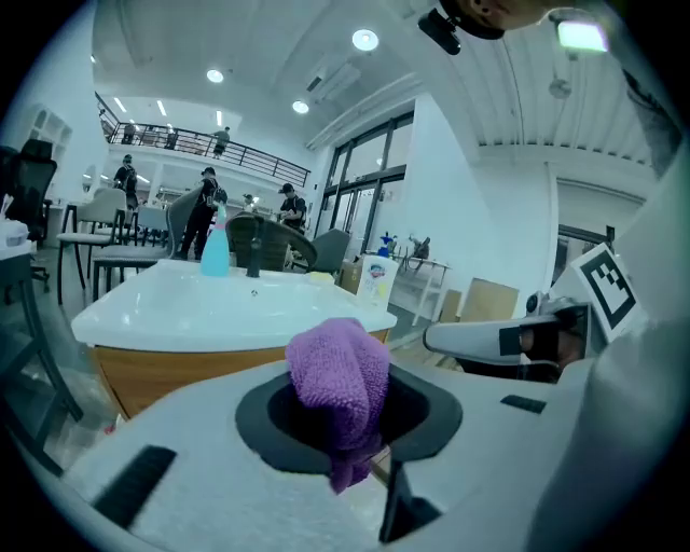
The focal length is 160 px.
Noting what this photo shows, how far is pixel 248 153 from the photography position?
13.532ft

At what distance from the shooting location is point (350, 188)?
4.325 meters

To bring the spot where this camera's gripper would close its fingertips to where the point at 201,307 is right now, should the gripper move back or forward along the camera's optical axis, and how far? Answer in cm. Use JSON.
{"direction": "forward", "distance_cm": 11.8}

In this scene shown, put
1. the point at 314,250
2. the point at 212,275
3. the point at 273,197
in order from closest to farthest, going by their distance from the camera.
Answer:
1. the point at 212,275
2. the point at 314,250
3. the point at 273,197

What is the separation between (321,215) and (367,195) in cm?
202.7

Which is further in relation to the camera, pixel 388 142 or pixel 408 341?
pixel 388 142

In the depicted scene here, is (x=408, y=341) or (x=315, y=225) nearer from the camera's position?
(x=408, y=341)

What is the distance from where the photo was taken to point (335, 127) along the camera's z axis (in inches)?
161.98

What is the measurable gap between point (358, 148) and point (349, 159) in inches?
16.99

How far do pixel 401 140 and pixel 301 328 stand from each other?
4534 millimetres

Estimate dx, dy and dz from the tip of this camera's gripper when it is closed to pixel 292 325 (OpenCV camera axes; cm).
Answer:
(-10.1, 3.9, 16.7)

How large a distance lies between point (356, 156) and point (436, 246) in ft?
12.538

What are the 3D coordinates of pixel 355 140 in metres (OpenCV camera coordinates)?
(0.325, -4.246, 4.352)

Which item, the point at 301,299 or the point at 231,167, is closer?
the point at 301,299

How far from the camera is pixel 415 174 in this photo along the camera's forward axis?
8.525 feet

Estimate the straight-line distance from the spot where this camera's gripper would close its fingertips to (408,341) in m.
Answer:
1.677

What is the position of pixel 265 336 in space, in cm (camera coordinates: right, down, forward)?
(-11.4, 9.1, 21.3)

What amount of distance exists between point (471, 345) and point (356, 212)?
14.260 ft

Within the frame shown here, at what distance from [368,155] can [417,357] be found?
4.790 meters

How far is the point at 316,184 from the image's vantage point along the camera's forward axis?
526.5 cm

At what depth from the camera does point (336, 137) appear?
14.554 feet

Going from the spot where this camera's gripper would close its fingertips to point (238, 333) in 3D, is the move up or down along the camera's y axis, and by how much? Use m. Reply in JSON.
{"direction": "down", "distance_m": 0.031}

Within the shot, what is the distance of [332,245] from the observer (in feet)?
4.958

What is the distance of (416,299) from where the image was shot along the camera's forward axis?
2306 millimetres

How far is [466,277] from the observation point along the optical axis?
1.968 metres

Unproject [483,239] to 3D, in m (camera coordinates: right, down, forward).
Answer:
(1.885, -0.460, 1.808)

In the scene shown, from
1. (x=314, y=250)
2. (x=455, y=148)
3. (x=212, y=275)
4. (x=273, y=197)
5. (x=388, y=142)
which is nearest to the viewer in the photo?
(x=212, y=275)
